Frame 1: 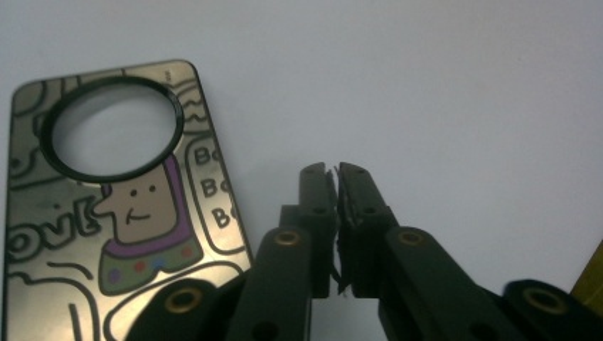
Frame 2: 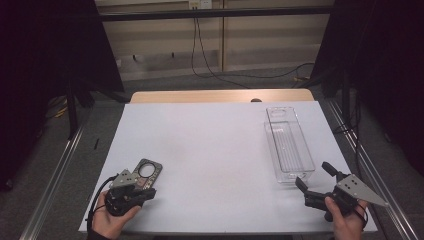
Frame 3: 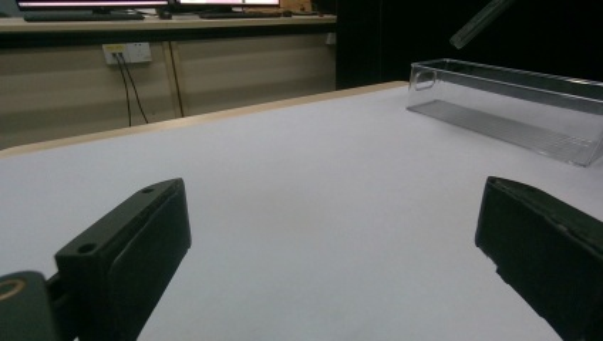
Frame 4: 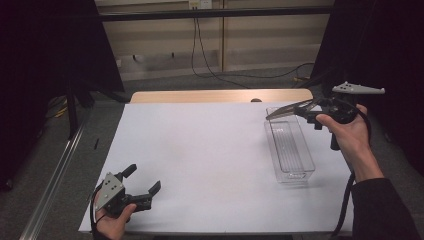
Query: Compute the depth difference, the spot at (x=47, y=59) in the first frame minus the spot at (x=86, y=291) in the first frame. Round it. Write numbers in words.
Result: six centimetres
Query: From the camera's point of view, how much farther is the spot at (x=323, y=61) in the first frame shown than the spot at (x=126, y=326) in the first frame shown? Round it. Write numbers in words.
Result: nine centimetres
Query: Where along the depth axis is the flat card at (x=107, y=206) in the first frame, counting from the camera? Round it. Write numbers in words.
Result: twelve centimetres
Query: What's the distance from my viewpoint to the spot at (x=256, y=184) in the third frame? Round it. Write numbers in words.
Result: thirty centimetres
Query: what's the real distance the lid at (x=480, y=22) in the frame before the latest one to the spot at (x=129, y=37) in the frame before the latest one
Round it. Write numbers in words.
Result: one hundred twenty-eight centimetres
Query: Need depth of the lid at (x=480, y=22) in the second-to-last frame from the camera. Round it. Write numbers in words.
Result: thirty-nine centimetres
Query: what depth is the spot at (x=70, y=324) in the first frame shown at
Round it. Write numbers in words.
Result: ten centimetres
